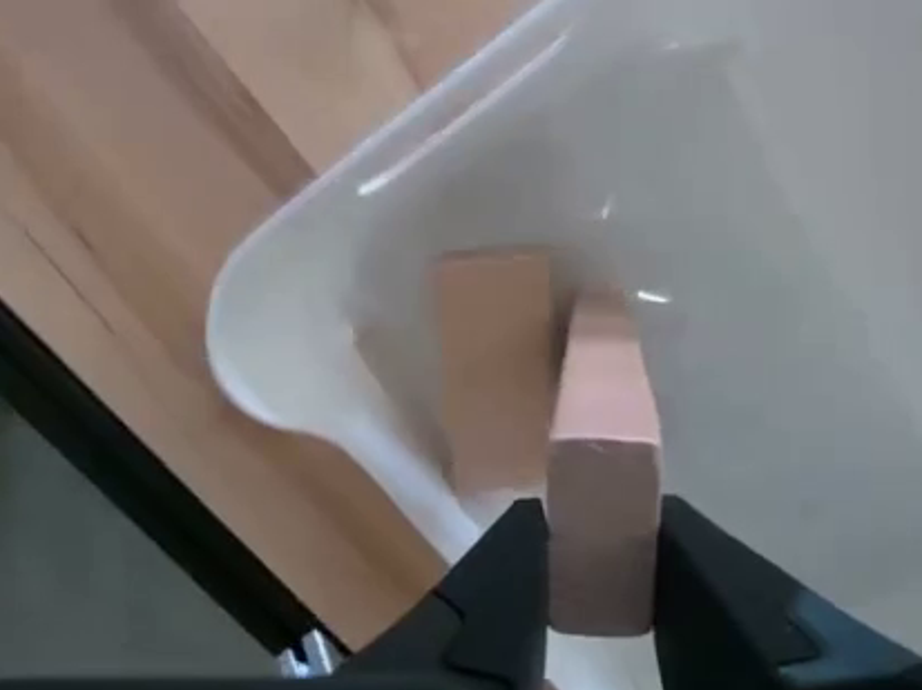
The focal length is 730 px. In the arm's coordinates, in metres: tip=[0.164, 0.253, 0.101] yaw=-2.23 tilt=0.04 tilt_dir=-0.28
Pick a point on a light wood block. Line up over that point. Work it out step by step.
Light wood block: at (606, 503)
Going straight down, the gripper lands at: (596, 526)
Error right in the picture: about -0.001 m
Error up in the picture: about 0.012 m
Picture right, in the arm's axes = (cos(yaw), sin(yaw)) = (cos(-2.23), sin(-2.23)) = (-0.612, -0.790)
Picture up, in the arm's axes = (-sin(yaw), cos(yaw)) = (0.790, -0.612)
Move = error right * picture right + error up * picture up = -0.001 * (-0.612, -0.790) + 0.012 * (0.790, -0.612) = (0.010, -0.007) m
New position = tip + move = (0.164, 0.253) + (0.010, -0.007) = (0.174, 0.246) m
Length of the move = sqrt(0.010^2 + (-0.007)^2) = 0.012 m
Lined up before the move (within 0.02 m)? 0.012 < 0.02, so yes
